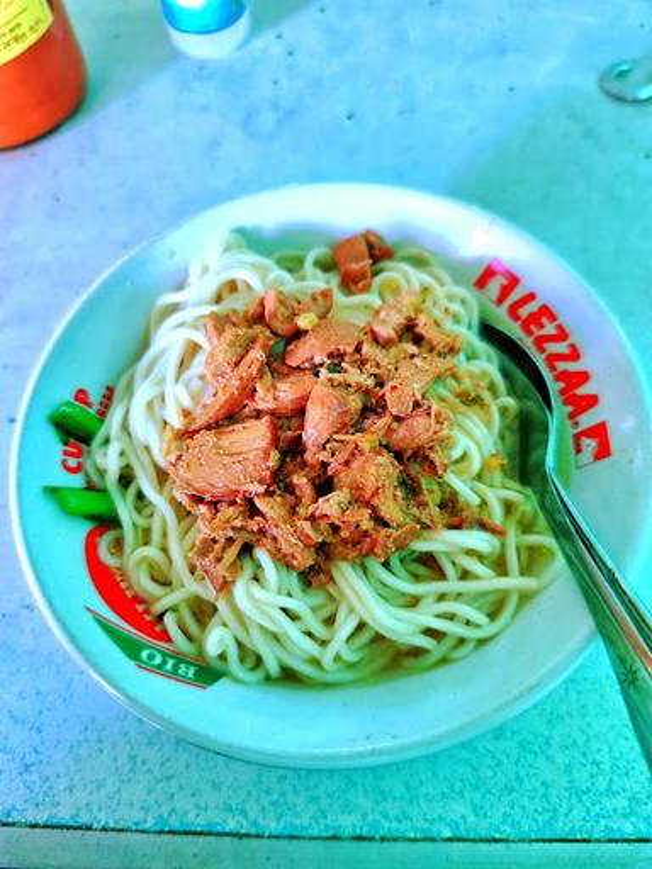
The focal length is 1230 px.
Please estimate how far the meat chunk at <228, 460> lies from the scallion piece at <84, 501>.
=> 2.0 inches
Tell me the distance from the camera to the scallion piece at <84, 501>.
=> 15.3 inches
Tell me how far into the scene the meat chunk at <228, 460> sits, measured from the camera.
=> 14.6 inches
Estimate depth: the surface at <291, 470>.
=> 14.9 inches
